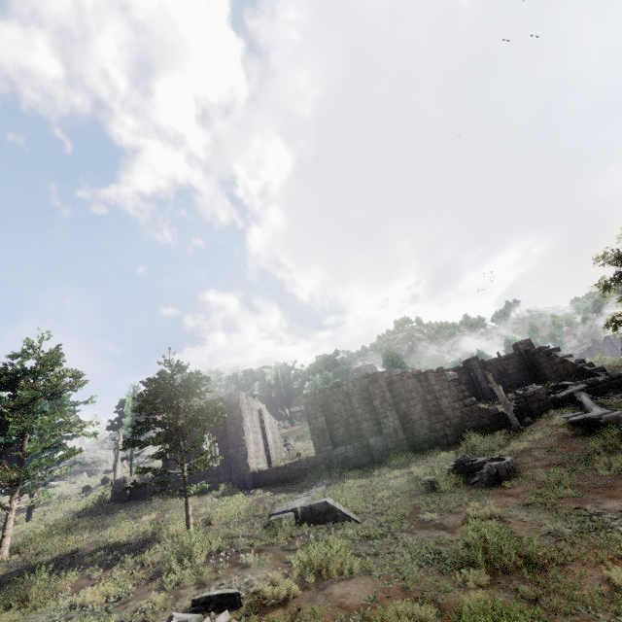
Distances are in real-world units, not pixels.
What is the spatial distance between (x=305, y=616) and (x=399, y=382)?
17.6 m

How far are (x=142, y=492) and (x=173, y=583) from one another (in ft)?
58.8

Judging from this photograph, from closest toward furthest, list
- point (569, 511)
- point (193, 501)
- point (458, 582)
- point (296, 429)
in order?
point (458, 582) < point (569, 511) < point (193, 501) < point (296, 429)

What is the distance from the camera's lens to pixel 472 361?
2997 cm

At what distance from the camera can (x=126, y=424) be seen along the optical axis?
33938 mm

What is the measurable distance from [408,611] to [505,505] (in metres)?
6.84

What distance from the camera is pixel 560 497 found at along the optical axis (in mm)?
10133

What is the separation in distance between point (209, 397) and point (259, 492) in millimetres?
60545

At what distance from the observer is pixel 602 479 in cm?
1064

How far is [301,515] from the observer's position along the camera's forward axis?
12.4m

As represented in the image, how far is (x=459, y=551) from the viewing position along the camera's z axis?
848 centimetres

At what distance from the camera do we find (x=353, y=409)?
22.7m

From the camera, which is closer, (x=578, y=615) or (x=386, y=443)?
(x=578, y=615)

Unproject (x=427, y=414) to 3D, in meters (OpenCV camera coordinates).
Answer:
(8.01, 7.13, 21.44)

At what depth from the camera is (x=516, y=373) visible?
29109mm

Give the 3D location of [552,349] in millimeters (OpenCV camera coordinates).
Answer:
(19378, 3080, 24953)

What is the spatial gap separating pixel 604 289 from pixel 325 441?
70.6ft

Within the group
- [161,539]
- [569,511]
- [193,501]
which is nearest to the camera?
[569,511]

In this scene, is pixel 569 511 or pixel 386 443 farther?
pixel 386 443

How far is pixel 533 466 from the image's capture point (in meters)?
13.4

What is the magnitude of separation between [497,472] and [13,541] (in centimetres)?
2681

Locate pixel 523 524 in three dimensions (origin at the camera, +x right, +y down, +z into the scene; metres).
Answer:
(6.21, 6.24, 9.10)

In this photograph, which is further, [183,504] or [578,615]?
[183,504]
